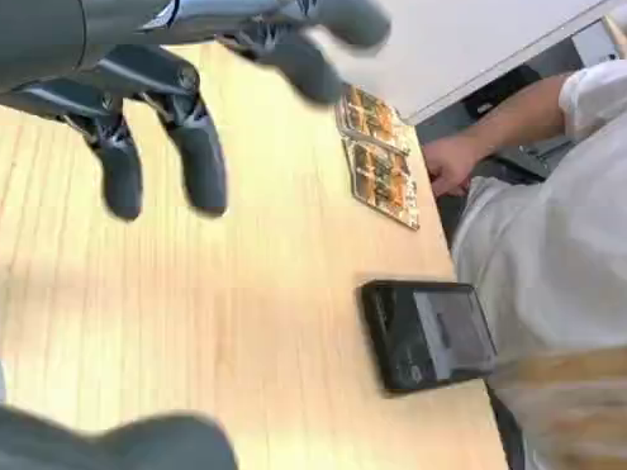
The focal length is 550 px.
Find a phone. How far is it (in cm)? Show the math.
Position in the image: (431, 335)
Opposite edges: (415, 280), (441, 387)
Size in pixels = sqrt((441 - 415)**2 + (387 - 280)**2) = 110 px
True size ~ 7.8 cm
Distance = focal length * true size / size in pixels = 550 * 7.8 / 110 = 39.0 cm
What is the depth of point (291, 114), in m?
0.441
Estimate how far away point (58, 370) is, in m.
0.236
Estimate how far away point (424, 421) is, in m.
0.387
